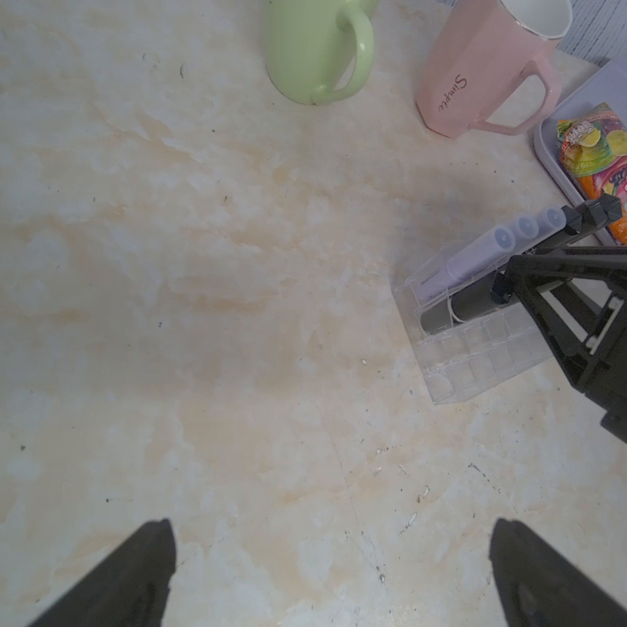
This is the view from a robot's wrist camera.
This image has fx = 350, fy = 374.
Prompt: Measure the gap from the fingertips to the green mug.
(A) 44.5cm
(B) 28.8cm
Response: B

